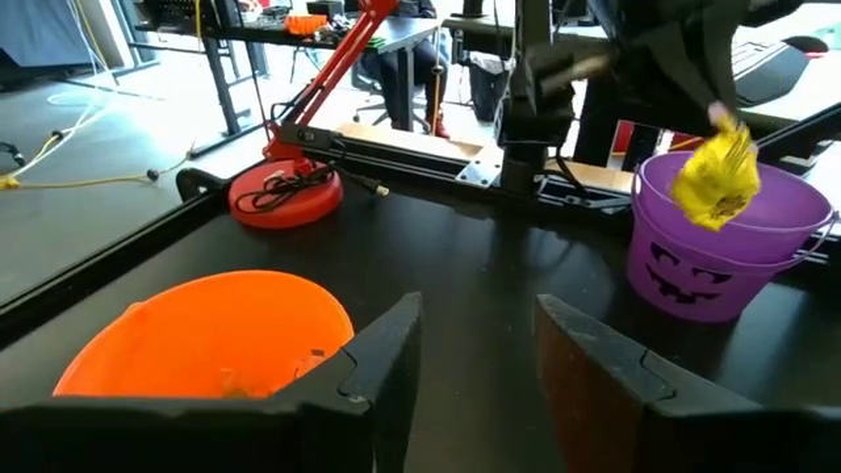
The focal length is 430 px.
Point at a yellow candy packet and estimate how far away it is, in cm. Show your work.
Position in the image: (716, 181)
Edges: (697, 224), (745, 127)
Span in the image = √((745 - 697)² + (224 - 127)²) = 108 px
Physical span ≈ 6.4 cm
Depth = focal length · physical span / span in the image = 430 · 6.4 / 108 = 25.5 cm
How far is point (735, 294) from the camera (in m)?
0.37
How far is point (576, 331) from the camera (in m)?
0.08
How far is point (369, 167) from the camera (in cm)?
63.9
